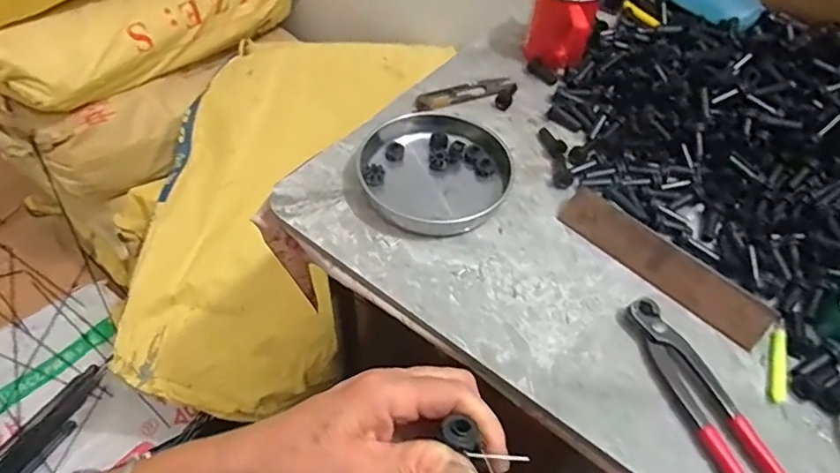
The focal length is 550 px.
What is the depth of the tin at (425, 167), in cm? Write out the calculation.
Opposite edges: (357, 172), (512, 172)
Physical size ≈ 14.6 cm
Size in the image = 512 - 357 = 155 px
Distance = focal length * physical size / size in the image = 550 * 14.6 / 155 = 51.8 cm
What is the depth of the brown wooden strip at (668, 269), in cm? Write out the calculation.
Opposite edges: (566, 201), (765, 333)
Physical size ≈ 19.8 cm
Size in the image = sqrt((765 - 566)^2 + (333 - 201)^2) = 239 px
Distance = focal length * physical size / size in the image = 550 * 19.8 / 239 = 45.6 cm
